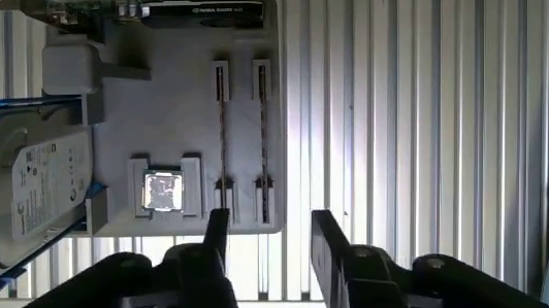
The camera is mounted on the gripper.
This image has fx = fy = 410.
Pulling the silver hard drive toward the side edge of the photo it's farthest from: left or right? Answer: right
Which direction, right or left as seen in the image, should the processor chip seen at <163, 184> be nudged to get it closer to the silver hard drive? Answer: left
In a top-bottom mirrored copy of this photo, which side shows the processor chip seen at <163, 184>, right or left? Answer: left
